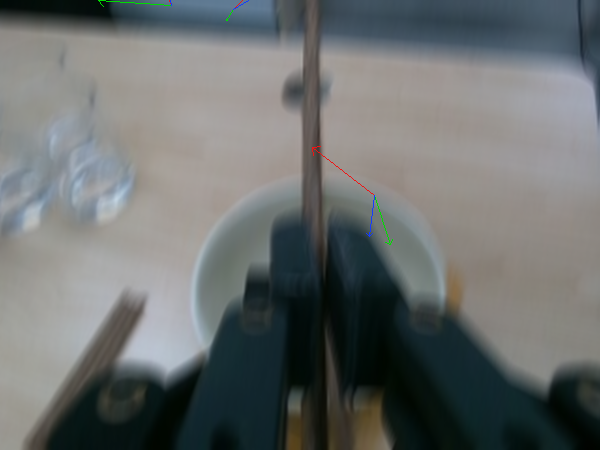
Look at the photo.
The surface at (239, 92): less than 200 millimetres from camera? nope
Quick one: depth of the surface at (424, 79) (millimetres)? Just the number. 396
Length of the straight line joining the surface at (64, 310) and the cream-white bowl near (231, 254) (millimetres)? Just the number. 142
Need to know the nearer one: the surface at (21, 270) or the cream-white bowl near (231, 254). cream-white bowl near (231, 254)
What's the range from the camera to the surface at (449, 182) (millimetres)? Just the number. 315
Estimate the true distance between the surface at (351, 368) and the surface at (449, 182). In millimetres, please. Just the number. 265
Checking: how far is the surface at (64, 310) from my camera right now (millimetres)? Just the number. 275
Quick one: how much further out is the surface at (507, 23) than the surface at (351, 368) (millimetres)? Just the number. 1410
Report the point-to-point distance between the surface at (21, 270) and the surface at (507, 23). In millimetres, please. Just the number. 1703
